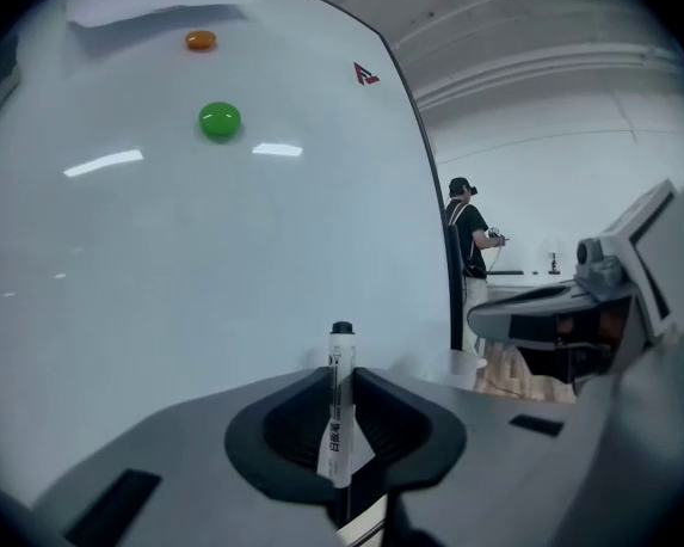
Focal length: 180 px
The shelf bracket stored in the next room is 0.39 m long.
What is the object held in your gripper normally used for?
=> Writing on a whiteboard
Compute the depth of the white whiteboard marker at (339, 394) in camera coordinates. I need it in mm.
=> 101
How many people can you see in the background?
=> You can see one person.
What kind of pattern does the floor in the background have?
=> Wood grain
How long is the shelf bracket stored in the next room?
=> The shelf bracket is 0.39 m long.
